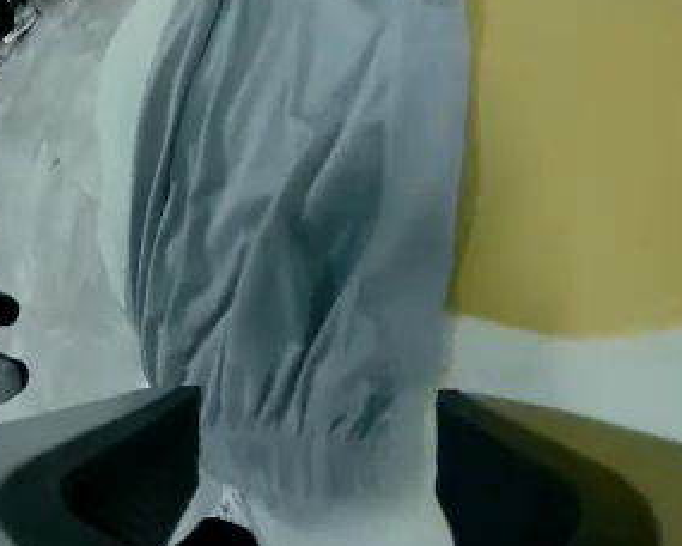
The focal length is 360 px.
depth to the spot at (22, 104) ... 1021 mm
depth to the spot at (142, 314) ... 246 mm
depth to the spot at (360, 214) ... 157 mm
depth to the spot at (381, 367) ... 147 mm
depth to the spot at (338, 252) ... 163 mm
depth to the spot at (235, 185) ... 200 mm
